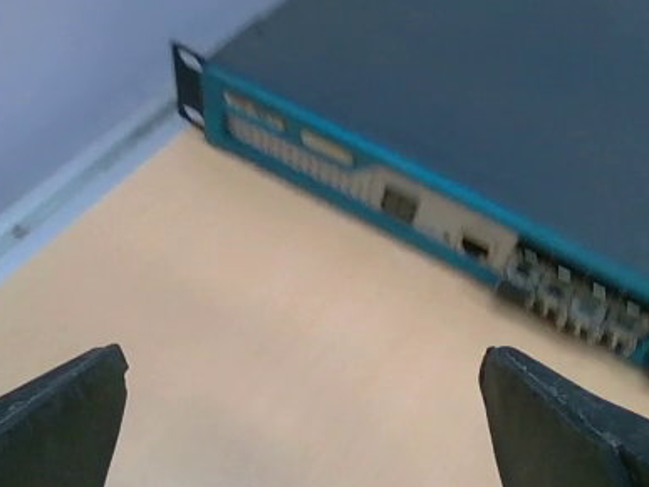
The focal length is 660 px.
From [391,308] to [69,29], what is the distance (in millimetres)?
196

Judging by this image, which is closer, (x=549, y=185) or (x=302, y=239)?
(x=549, y=185)

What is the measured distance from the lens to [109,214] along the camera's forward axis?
28.7cm

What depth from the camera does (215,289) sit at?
0.27 meters

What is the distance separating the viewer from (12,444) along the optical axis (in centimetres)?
9.7

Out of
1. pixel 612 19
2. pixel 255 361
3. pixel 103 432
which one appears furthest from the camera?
pixel 612 19

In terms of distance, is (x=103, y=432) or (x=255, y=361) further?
(x=255, y=361)

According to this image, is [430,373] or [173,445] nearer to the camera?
[173,445]

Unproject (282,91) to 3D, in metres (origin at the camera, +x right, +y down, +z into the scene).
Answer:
(-0.018, -0.063, 0.280)

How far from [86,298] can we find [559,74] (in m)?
0.23

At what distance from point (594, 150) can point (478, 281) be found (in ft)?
0.24

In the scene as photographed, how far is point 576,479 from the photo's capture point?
9.5 centimetres

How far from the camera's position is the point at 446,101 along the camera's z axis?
0.29 m

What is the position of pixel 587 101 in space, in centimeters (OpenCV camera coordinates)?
(11.7, -6.3, 29.4)

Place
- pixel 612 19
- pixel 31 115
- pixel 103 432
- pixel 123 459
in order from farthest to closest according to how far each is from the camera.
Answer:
1. pixel 612 19
2. pixel 31 115
3. pixel 123 459
4. pixel 103 432

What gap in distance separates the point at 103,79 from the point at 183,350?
16.6cm

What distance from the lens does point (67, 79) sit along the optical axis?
320 mm

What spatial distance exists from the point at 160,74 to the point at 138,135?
0.181 feet

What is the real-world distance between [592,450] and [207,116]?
247 mm

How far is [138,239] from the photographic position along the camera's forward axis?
0.28 meters

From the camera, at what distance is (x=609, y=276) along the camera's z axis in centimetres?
23.9

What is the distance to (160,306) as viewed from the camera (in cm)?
25.8

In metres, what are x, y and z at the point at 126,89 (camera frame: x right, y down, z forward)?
(-0.106, -0.082, 0.358)
